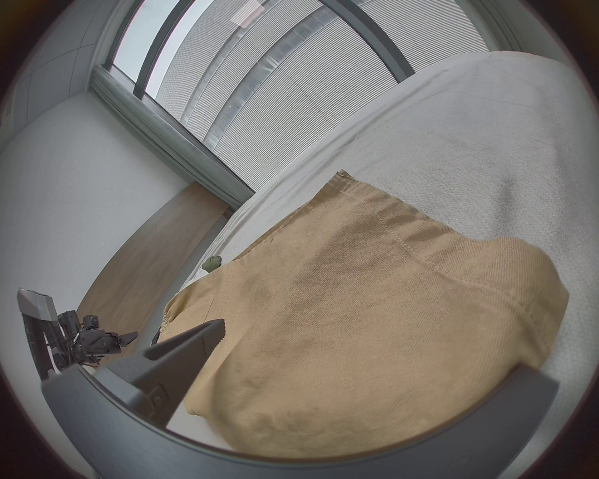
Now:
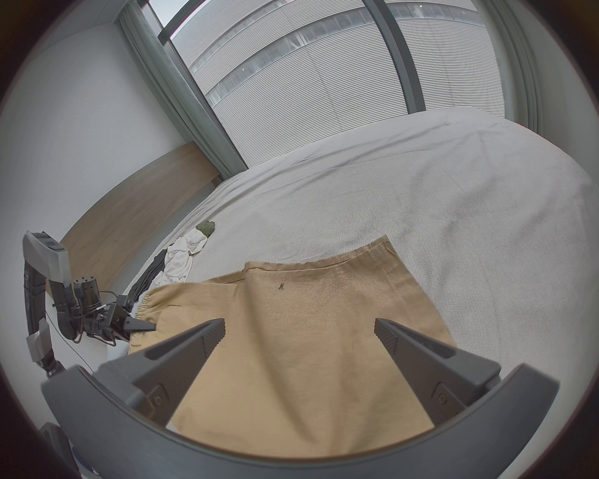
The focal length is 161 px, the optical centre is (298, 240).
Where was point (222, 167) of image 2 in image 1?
[231, 199]
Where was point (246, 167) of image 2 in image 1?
[253, 192]
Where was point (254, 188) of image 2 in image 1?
[257, 207]
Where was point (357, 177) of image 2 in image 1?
[374, 143]
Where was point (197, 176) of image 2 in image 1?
[207, 214]
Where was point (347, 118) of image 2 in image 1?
[339, 110]
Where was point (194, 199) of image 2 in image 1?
[209, 236]
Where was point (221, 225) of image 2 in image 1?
[227, 257]
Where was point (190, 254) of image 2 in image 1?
hidden
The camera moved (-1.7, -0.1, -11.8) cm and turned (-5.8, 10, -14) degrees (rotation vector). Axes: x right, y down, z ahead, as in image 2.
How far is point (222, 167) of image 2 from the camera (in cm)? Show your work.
In image 1: (231, 199)
Lens distortion: too large to triangulate
Depth by eye ≈ 125.1 cm
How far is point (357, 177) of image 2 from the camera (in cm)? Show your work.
In image 1: (374, 143)
Lens distortion: too large to triangulate
Depth by eye ≈ 33.7 cm
